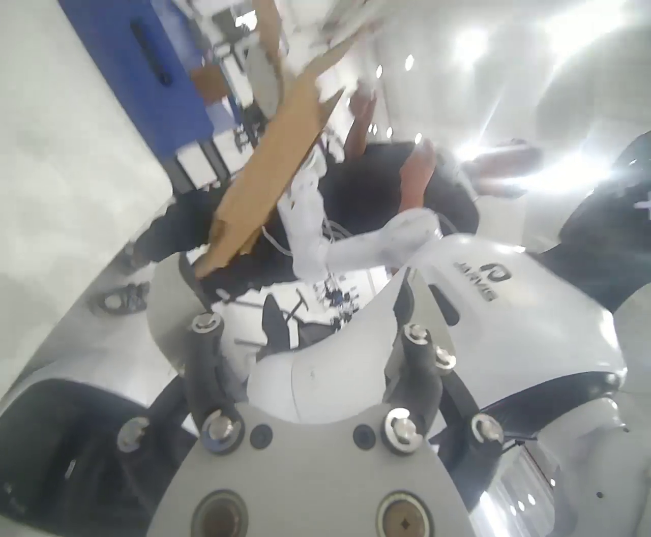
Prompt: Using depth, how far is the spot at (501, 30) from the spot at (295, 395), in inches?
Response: Approximately 238.9 in.

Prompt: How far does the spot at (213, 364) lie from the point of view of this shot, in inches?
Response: Roughly 2.8 in from the viewpoint.

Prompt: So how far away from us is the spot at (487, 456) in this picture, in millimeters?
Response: Estimated at 61 mm.

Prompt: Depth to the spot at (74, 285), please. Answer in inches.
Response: Roughly 11.4 in.

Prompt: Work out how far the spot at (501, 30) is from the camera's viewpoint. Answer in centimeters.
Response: Roughly 356.6 cm.

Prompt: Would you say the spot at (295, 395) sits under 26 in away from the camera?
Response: yes

